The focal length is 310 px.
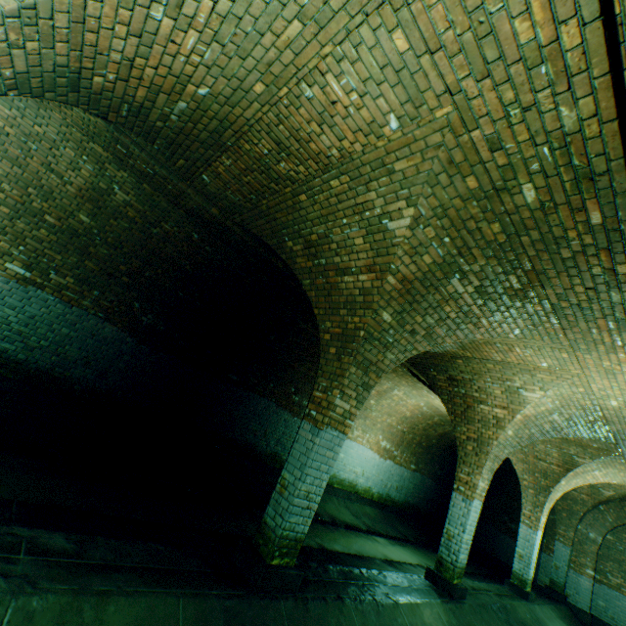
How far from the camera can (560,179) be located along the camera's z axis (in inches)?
96.3

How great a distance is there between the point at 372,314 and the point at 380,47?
2.64 metres

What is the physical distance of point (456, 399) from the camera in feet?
24.5

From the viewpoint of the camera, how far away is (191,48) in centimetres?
260

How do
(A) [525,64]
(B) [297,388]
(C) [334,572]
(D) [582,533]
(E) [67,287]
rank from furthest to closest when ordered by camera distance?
(D) [582,533] → (B) [297,388] → (E) [67,287] → (C) [334,572] → (A) [525,64]

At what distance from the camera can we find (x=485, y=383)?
675 cm

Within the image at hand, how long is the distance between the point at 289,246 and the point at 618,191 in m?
3.78

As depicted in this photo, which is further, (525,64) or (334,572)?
(334,572)

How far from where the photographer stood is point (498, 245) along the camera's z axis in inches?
134

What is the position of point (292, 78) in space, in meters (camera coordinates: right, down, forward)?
(-0.18, -2.06, 2.76)

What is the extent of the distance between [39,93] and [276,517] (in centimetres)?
503

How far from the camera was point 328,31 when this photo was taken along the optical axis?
2307mm

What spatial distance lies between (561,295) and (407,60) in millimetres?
3022

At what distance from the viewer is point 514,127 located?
89.0 inches

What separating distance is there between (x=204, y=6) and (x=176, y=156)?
2.48 m

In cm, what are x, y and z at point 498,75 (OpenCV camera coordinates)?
(120, -154, 203)

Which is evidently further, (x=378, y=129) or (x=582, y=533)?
(x=582, y=533)

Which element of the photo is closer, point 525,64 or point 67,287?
point 525,64

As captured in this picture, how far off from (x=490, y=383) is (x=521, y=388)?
59cm

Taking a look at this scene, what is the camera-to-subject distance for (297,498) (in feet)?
12.6

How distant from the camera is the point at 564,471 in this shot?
9297 mm

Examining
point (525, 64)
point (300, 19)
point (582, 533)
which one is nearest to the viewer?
point (525, 64)

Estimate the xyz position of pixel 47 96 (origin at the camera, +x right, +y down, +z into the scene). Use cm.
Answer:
(-245, -200, 289)
